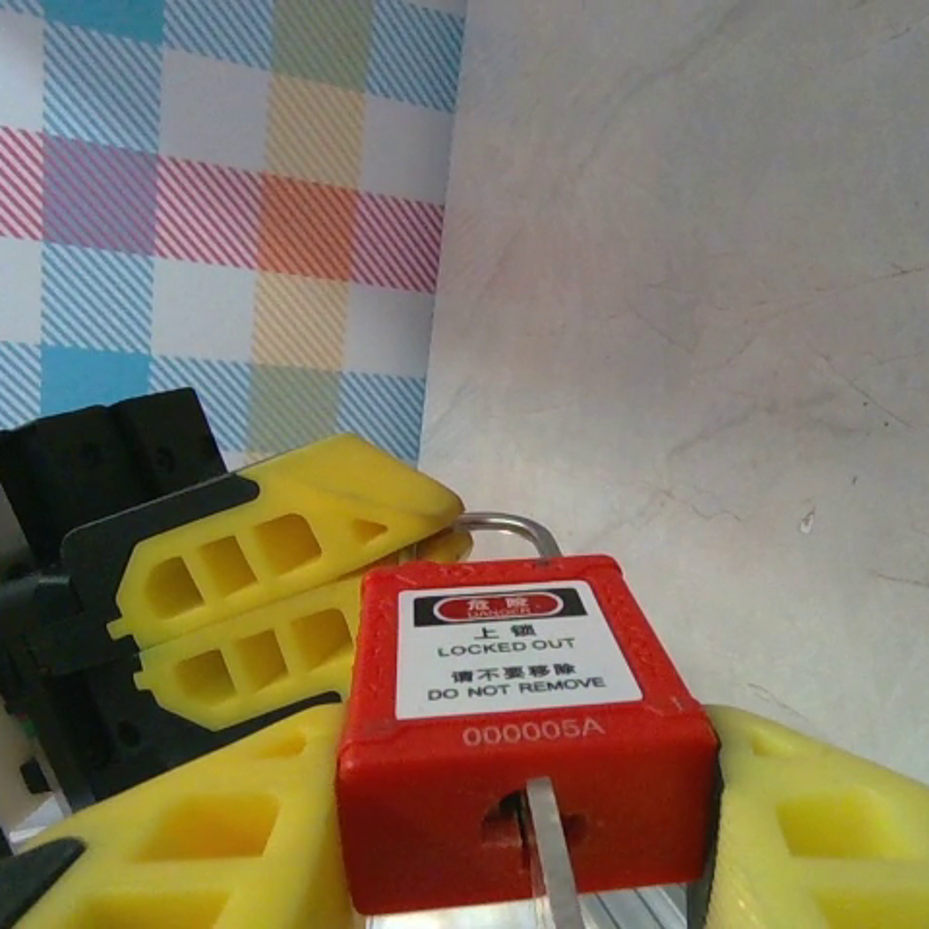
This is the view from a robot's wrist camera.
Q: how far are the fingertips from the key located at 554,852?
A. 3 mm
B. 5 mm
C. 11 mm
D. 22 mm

D

